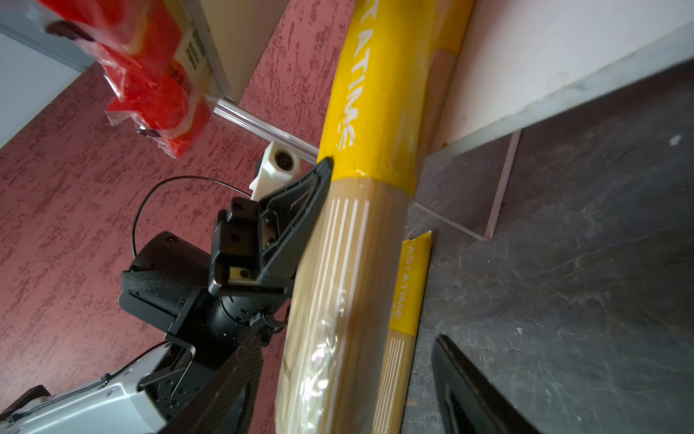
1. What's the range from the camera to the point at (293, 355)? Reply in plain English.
The depth is 13.0 cm.
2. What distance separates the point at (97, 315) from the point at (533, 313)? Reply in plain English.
approx 85.0 cm
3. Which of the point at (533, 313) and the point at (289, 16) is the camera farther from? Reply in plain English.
The point at (289, 16) is further away.
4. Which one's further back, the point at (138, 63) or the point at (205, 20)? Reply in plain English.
It's the point at (205, 20).
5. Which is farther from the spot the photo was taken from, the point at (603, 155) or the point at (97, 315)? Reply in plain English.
Farther: the point at (97, 315)
